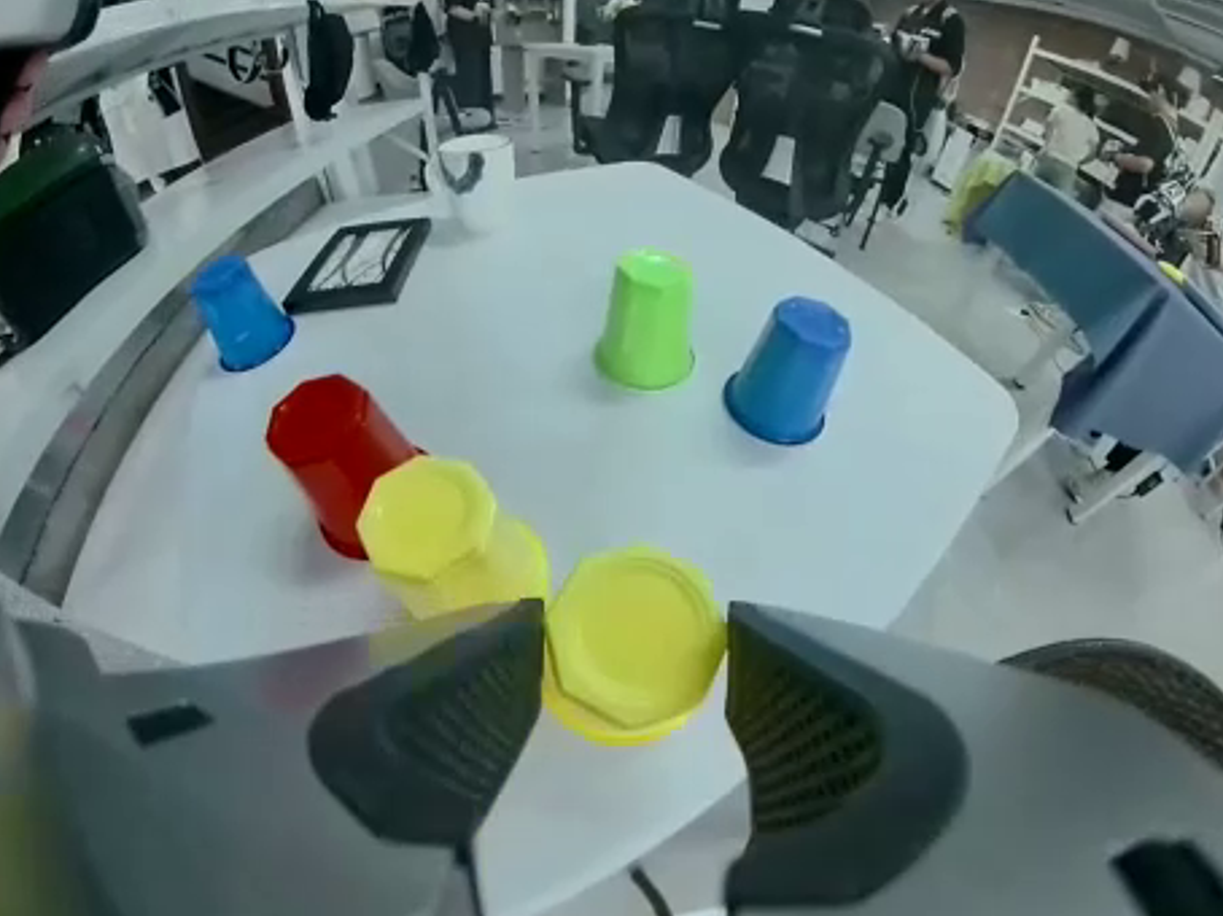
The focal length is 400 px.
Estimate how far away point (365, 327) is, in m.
0.298
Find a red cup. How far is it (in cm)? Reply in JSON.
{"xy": [332, 432], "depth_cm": 14.5}
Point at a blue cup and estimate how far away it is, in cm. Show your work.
Pixel: (779, 394)
Edges: (764, 436), (809, 301)
Span in pixels = sqrt((809 - 764)^2 + (436 - 301)^2) = 142 px
Physical span ≈ 8.8 cm
Depth = focal length * physical span / span in pixels = 400 * 8.8 / 142 = 24.8 cm
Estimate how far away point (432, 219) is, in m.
0.428
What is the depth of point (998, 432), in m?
0.281
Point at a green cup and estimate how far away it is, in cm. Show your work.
Pixel: (642, 351)
Edges: (645, 251), (645, 389)
Span in pixels = 389 - 251 = 138 px
Physical span ≈ 9.0 cm
Depth = focal length * physical span / span in pixels = 400 * 9.0 / 138 = 26.1 cm
